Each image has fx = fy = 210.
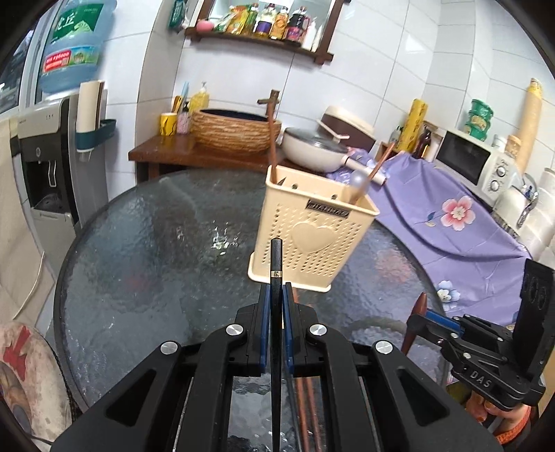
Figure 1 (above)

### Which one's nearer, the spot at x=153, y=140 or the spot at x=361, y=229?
The spot at x=361, y=229.

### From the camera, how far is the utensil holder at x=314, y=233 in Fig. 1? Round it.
~26 cm.

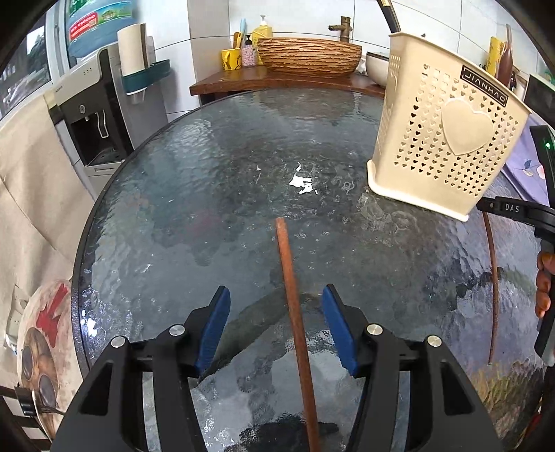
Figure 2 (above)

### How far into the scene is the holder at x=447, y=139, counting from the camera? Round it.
~12 cm.

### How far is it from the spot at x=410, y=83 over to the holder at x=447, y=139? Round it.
~6 cm.

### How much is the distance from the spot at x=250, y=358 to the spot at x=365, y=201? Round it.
~16 cm.

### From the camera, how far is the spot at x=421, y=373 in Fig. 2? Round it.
~5 cm.

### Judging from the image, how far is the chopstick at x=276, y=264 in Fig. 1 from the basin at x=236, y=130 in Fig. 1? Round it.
~67 cm.

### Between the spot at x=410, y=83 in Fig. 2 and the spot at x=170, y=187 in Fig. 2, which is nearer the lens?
The spot at x=410, y=83 in Fig. 2.

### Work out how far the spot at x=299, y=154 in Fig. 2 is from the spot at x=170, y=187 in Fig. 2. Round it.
~15 cm.

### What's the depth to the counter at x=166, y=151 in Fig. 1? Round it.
~67 cm.

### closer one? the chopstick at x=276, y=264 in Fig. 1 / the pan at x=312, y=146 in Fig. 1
The chopstick.

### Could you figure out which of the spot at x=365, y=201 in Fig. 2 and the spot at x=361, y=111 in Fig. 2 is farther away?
The spot at x=361, y=111 in Fig. 2.

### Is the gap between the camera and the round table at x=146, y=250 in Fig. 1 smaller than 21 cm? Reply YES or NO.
NO.

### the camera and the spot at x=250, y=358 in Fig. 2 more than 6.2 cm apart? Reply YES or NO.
YES.

